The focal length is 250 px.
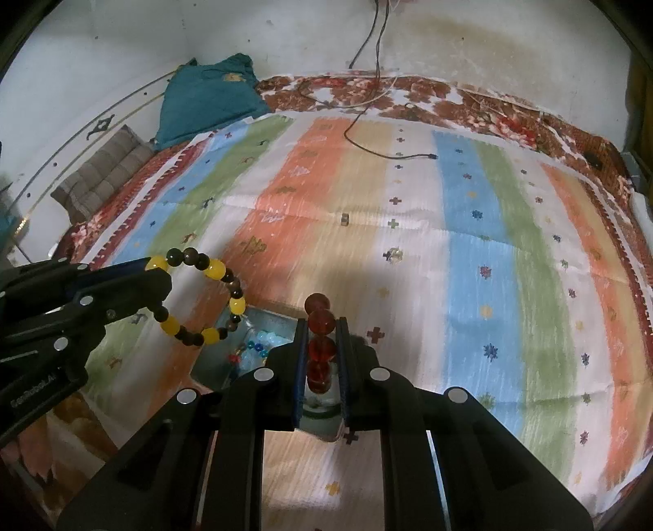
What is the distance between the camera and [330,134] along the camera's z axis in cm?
54.9

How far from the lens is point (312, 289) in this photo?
311 millimetres

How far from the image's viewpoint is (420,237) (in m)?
0.341

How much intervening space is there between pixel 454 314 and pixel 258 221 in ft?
1.039

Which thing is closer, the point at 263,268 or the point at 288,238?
the point at 263,268

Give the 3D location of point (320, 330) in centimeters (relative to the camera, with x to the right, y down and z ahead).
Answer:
(-0.3, 3.0, 11.7)

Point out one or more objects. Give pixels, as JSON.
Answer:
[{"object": "yellow bracelet", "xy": [203, 298]}]

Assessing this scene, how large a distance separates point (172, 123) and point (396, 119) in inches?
29.28

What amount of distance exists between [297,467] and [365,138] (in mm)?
615

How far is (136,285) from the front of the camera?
0.094 m

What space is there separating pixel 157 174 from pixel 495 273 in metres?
0.803

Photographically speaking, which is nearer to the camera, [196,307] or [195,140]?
[196,307]

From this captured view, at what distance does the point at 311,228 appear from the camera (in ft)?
1.222

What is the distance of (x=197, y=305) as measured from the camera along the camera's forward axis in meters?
0.299

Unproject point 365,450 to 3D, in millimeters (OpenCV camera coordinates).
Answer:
(38, 174, 191)

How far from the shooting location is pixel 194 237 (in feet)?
1.259

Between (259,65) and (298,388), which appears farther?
(259,65)

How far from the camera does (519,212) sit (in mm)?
361
